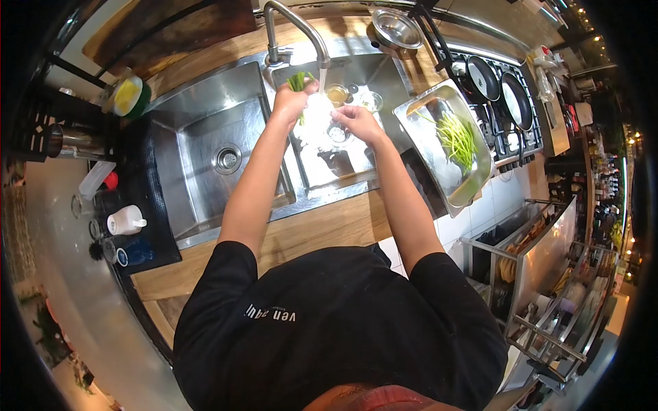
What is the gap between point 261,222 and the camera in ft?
1.23

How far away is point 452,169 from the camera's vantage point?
53.4 centimetres

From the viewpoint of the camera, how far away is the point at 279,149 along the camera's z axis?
374 millimetres

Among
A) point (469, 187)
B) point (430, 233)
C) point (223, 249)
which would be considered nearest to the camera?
point (223, 249)

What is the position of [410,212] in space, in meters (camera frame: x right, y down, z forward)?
(0.163, 0.014, 0.377)

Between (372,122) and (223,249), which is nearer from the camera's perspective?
(223,249)

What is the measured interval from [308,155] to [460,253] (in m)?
1.57

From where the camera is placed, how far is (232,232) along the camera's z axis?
1.112 feet

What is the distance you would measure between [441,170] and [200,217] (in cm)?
78.8

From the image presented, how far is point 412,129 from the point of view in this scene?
1.665ft

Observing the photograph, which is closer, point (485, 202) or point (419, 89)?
point (419, 89)

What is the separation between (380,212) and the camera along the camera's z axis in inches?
20.64

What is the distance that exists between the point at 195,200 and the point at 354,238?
0.55 m

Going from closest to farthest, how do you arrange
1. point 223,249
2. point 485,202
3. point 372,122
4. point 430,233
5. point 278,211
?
point 223,249 < point 430,233 < point 372,122 < point 278,211 < point 485,202

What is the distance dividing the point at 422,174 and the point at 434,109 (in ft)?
0.68

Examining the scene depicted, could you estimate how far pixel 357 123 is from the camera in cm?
42.1

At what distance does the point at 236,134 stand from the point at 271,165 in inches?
15.01

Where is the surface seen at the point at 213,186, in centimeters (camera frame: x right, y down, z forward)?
(-37.4, -6.2, 64.1)

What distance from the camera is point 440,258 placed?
32.4 centimetres

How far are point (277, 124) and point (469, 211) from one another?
69.94 inches

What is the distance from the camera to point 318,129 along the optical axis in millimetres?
671

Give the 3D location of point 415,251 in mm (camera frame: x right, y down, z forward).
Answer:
(168, 85, 358)

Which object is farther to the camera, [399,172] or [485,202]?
[485,202]
